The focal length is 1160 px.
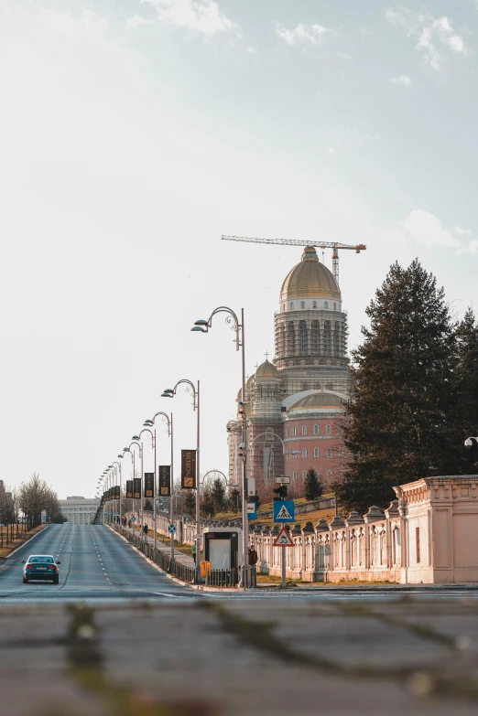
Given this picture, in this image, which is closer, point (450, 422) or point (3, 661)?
point (3, 661)

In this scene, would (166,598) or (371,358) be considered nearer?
(166,598)

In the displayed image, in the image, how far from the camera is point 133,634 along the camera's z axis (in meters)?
5.75

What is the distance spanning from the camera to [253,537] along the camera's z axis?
247 feet

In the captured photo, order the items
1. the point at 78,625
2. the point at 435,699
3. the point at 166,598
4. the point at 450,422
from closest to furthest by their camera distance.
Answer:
the point at 435,699 < the point at 78,625 < the point at 166,598 < the point at 450,422

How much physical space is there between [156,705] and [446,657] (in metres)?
1.73

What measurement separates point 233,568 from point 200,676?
149ft

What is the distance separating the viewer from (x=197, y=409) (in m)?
61.8

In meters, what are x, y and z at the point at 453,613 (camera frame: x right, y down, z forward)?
(1.27, 1.51, 6.81)

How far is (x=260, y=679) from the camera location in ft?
14.1

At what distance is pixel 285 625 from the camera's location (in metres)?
5.88

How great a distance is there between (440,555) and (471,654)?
3230cm

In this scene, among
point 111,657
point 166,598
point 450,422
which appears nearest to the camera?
point 111,657

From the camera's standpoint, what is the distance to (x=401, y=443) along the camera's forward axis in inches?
2776

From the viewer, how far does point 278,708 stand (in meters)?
3.75

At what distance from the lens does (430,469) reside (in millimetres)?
68875

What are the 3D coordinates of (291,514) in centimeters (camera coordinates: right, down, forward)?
(175, 519, 3831)

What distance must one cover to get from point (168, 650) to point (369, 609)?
1.92 metres

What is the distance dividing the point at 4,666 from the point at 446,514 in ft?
107

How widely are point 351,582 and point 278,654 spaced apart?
41.1 m

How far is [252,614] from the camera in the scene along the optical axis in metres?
6.63

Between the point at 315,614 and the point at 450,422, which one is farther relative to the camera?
the point at 450,422

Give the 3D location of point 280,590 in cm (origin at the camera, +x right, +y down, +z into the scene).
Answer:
(138, 772, 3834)
